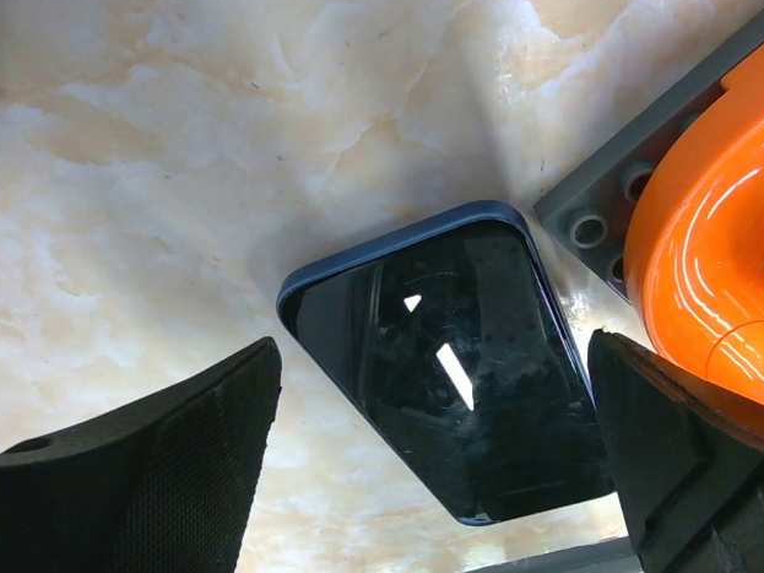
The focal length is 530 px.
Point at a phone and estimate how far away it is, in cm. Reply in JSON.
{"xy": [423, 315], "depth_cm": 15.0}
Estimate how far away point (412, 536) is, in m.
0.24
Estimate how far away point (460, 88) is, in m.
0.12
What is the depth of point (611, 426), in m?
0.13
